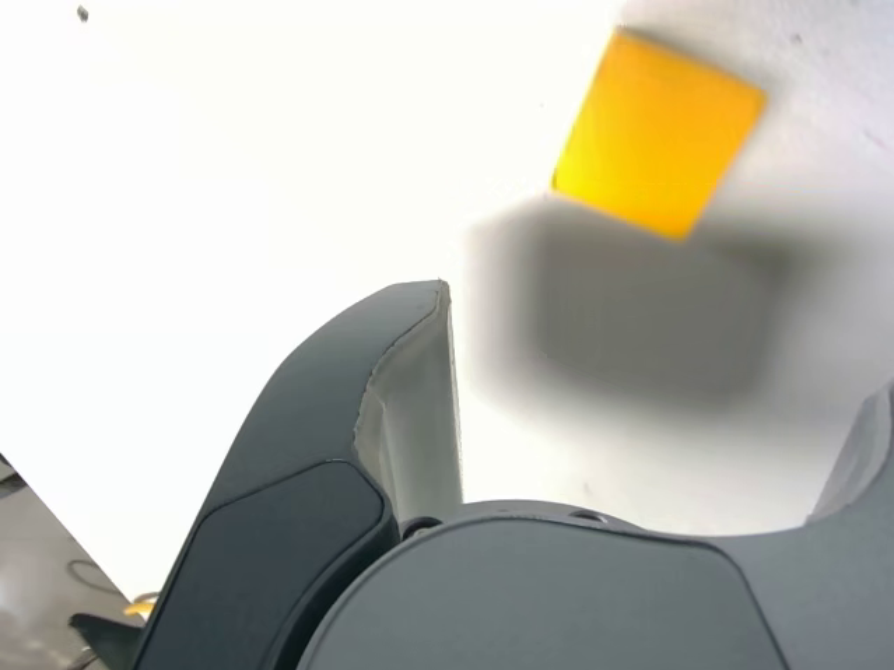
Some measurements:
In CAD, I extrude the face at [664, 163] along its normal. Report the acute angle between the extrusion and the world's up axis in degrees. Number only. 2
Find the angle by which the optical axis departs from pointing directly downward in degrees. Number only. 35
